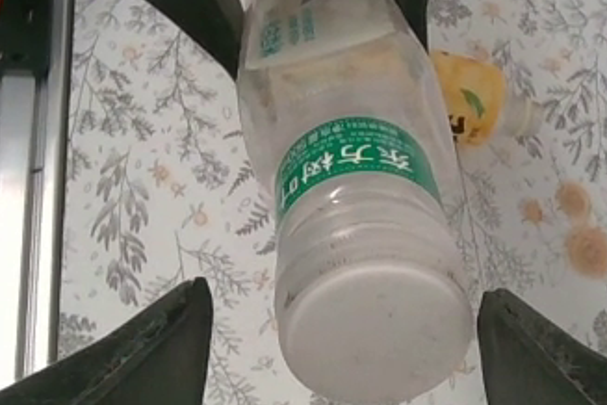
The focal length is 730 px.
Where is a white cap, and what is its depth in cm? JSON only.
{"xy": [379, 327], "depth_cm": 14.2}
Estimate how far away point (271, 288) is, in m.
0.49
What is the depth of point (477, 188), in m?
0.56
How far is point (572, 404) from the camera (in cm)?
8.7
